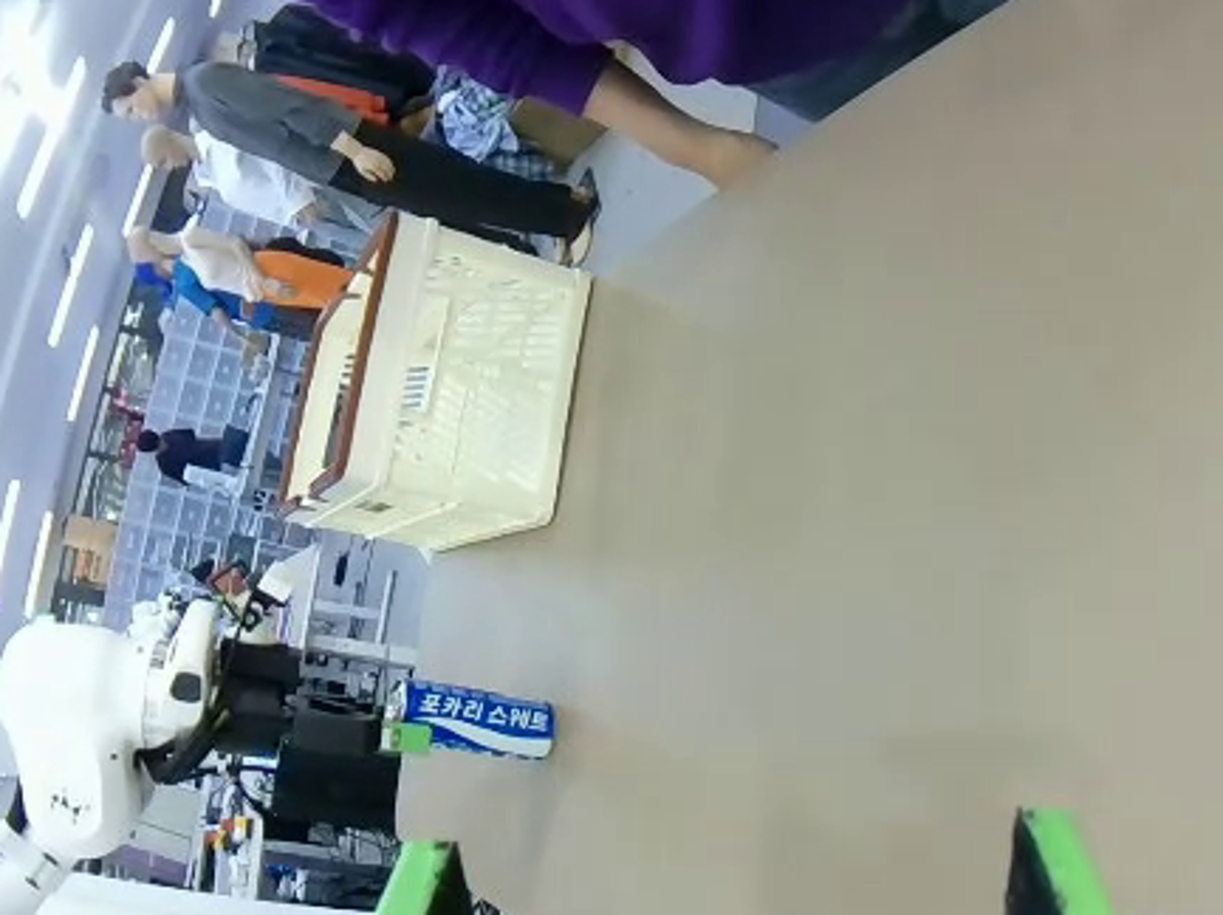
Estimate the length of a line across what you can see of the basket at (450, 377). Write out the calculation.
Actual size ≈ 19.3 cm
Edge pixels: (365, 370), (566, 428)
Size in pixels = √((566 - 365)² + (428 - 370)²) = 209 px
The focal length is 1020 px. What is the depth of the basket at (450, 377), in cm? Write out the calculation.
Distance from the camera = focal length × actual size / size in pixels = 1020 × 19.3 / 209 = 94.2 cm
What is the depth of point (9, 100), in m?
3.759
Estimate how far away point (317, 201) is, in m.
3.445
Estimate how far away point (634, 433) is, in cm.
81.0
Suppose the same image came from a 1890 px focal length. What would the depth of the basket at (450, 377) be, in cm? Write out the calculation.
Distance from the camera = focal length × actual size / size in pixels = 1890 × 19.3 / 209 = 174.5 cm
